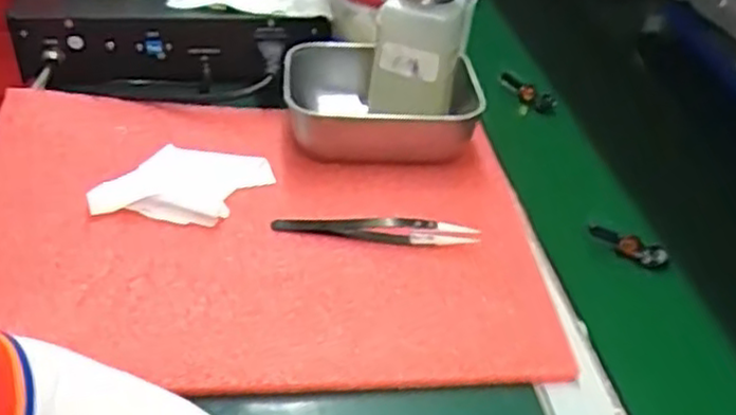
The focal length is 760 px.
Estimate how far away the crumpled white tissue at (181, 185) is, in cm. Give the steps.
Endpoints: (86, 199), (275, 179)
Real size ≈ 12.1 cm
Size in the image = sqrt((275 - 86)^2 + (199 - 179)^2) = 190 px
Distance from the camera = focal length * real size / size in the image = 760 * 12.1 / 190 = 48.4 cm
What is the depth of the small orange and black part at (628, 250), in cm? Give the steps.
Endpoints: (588, 231), (668, 262)
Real size ≈ 5.5 cm
Size in the image = sqrt((668 - 588)^2 + (262 - 231)^2) = 86 px
Distance from the camera = focal length * real size / size in the image = 760 * 5.5 / 86 = 48.6 cm
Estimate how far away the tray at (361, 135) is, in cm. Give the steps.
Endpoints: (283, 98), (486, 107)
Real size ≈ 14.5 cm
Size in the image = sqrt((486 - 283)^2 + (107 - 98)^2) = 203 px
Distance from the camera = focal length * real size / size in the image = 760 * 14.5 / 203 = 54.3 cm
